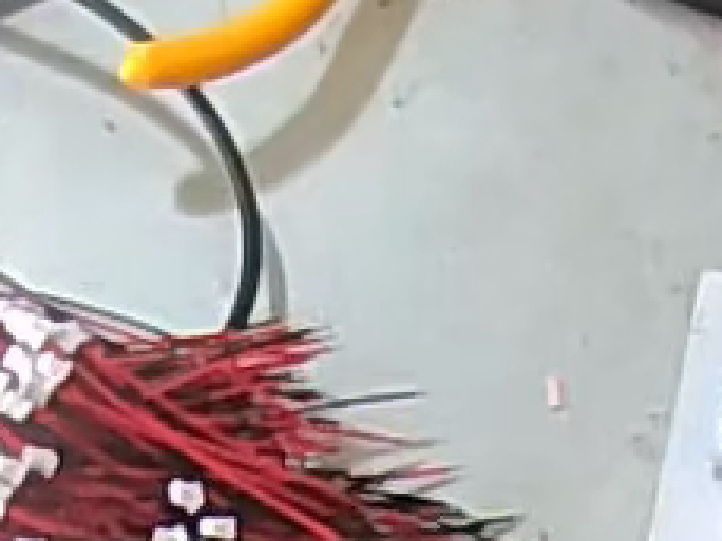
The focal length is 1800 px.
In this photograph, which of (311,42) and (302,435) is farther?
(311,42)

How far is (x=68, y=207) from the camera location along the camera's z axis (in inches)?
12.75

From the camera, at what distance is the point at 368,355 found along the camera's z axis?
31.3 cm

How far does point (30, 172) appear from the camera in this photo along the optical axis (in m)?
0.326

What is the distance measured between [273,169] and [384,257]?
27mm

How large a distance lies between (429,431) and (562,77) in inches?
2.96

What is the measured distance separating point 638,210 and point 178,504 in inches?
4.21

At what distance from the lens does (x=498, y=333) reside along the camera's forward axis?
0.318 meters

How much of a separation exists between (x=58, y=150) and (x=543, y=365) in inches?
3.80

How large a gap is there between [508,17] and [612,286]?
0.057 metres

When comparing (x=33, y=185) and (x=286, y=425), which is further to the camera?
(x=33, y=185)

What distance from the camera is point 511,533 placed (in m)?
0.303

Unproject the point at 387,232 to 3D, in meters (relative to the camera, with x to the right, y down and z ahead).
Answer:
(0.005, -0.007, 0.325)

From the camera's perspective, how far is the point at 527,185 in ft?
1.082

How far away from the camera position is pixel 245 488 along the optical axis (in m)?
0.279

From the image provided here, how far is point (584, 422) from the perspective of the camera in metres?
0.312

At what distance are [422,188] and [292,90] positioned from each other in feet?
0.102

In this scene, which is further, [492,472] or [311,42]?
[311,42]

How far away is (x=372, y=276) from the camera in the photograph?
0.321 meters

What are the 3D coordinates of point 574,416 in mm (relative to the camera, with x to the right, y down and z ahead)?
(37, 25, 312)

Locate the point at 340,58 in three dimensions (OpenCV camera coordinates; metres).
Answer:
(-0.004, -0.040, 0.339)
